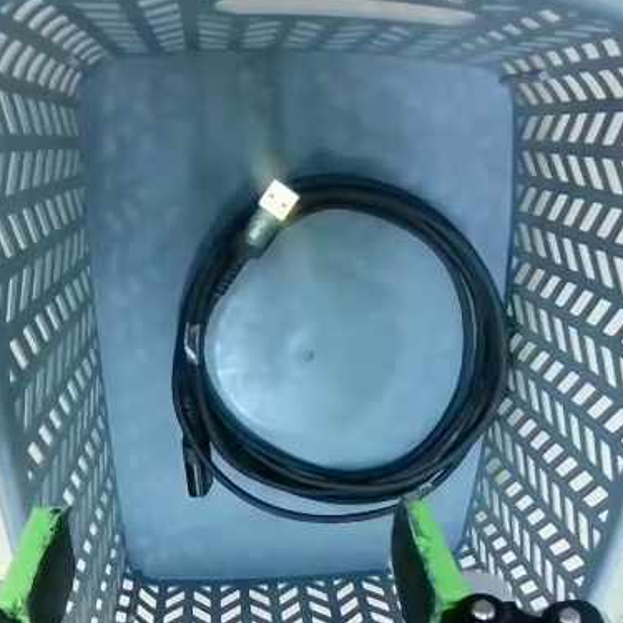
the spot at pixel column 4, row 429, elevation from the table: 12cm
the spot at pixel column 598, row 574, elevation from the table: 12cm
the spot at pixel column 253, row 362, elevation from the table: 0cm
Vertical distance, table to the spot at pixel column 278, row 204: 3cm
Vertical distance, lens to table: 27cm
